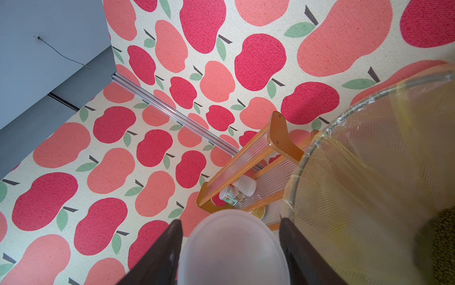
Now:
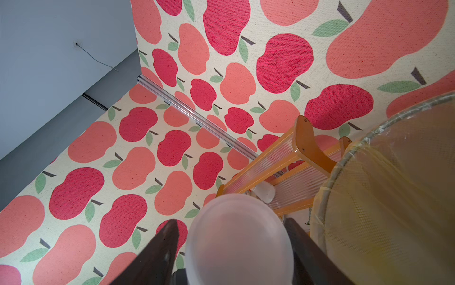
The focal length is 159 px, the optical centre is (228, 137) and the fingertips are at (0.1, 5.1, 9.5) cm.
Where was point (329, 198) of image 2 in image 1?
[298, 184]
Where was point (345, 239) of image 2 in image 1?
[311, 219]
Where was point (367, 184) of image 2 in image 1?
[330, 169]
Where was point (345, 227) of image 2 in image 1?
[311, 209]
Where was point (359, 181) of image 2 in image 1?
[323, 168]
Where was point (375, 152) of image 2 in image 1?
[335, 141]
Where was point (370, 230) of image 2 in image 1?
[333, 210]
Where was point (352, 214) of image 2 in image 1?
[318, 197]
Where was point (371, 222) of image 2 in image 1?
[334, 203]
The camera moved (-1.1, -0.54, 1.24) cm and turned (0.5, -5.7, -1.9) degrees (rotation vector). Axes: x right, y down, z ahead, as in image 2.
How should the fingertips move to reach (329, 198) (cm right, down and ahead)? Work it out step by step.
Same point in image 1: (298, 184)
Lens distortion: small
Corrected for the turn = (298, 184) rotated by (-0.5, 5.7, 1.9) degrees = (316, 191)
Disparity in x = 316 - 329 = -13 px
Pixels from centre = 316 - 228 = 88 px
Depth = (focal length · move right - pixels from centre · move ahead) / disparity = (159 · (-1.1) - 88 · 1.24) / (-13) = (-174.9 - 109.12) / (-13) = -284.02 / (-13) = 21.8 cm
Right of the camera ≈ 13.8 cm
Down from the camera ≈ 7.7 cm
From the fingertips = (right, down, depth) - fingertips = (13.8, 7.7, 21.8) - (0.1, 5.1, 9.5) = (13.7, 2.6, 12.3) cm
Between the fingers? no
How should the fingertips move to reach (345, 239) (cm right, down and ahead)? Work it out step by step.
Same point in image 1: (311, 219)
Lens distortion: small
Corrected for the turn = (311, 219) rotated by (-0.5, 5.7, 1.9) degrees = (330, 229)
Disparity in x = 330 - 345 = -15 px
Pixels from centre = 330 - 228 = 102 px
Depth = (focal length · move right - pixels from centre · move ahead) / disparity = (159 · (-1.1) - 102 · 1.24) / (-15) = (-174.9 - 126.48) / (-15) = -301.38 / (-15) = 20.1 cm
Right of the camera ≈ 14.8 cm
Down from the camera ≈ 12.0 cm
From the fingertips = (right, down, depth) - fingertips = (14.8, 12.0, 20.1) - (0.1, 5.1, 9.5) = (14.7, 6.9, 10.6) cm
Between the fingers? no
